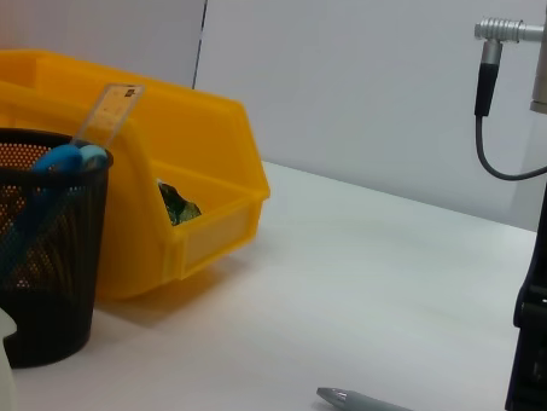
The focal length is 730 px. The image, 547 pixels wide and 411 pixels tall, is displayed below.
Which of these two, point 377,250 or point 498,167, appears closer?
point 377,250

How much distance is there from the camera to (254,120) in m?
0.900

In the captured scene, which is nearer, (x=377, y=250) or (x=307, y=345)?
(x=307, y=345)

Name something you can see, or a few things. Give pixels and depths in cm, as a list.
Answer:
- desk [319,316]: 50.5 cm
- pen holder [17,238]: 36.5 cm
- ruler [105,119]: 37.7 cm

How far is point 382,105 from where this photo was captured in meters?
0.856

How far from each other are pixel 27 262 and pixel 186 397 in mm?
105

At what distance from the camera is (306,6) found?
85.0 centimetres

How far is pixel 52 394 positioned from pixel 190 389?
6.8 cm

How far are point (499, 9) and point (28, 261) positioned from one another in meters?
0.613

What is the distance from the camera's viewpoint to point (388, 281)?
1.940ft

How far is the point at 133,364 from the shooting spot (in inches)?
15.87

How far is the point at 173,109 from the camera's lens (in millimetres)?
552

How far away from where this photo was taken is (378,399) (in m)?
0.412

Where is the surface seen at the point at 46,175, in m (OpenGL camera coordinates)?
(-0.107, 0.014, -0.354)

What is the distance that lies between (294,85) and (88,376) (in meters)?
0.556

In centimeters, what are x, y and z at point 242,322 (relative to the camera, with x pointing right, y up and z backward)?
(-2.0, -7.5, -47.4)

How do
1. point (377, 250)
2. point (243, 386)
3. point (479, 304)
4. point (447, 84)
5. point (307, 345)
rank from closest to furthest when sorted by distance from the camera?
point (243, 386)
point (307, 345)
point (479, 304)
point (377, 250)
point (447, 84)

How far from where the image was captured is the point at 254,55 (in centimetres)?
88.0
